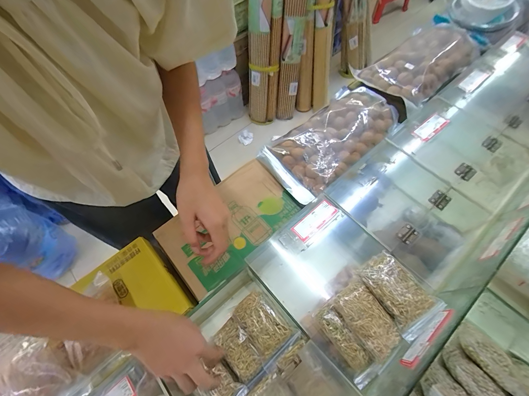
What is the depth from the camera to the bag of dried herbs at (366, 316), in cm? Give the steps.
Opposite edges: (342, 289), (392, 350)
Actual size parallel to the image plane ≈ 11.2 cm
Size in the image = √((392 − 342)² + (350 − 289)²) = 79 px
Focal length ≈ 250 px
Distance = focal length × actual size ÷ size in the image = 250 × 11.2 ÷ 79 = 35.4 cm
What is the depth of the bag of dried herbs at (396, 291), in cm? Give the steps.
Opposite edges: (363, 264), (426, 323)
Actual size parallel to the image plane ≈ 12.4 cm
Size in the image = √((426 − 363)² + (323 − 264)²) = 86 px
Distance = focal length × actual size ÷ size in the image = 250 × 12.4 ÷ 86 = 36.0 cm
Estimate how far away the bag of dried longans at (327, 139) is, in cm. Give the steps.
Opposite edges: (278, 182), (380, 95)
Actual size parallel to the image plane ≈ 32.3 cm
Size in the image = √((380 − 278)² + (182 − 95)²) = 134 px
Distance = focal length × actual size ÷ size in the image = 250 × 32.3 ÷ 134 = 60.3 cm
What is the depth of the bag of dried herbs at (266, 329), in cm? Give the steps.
Opposite edges: (241, 300), (280, 346)
Actual size parallel to the image plane ≈ 10.1 cm
Size in the image = √((280 − 241)² + (346 − 300)²) = 60 px
Distance = focal length × actual size ÷ size in the image = 250 × 10.1 ÷ 60 = 42.1 cm
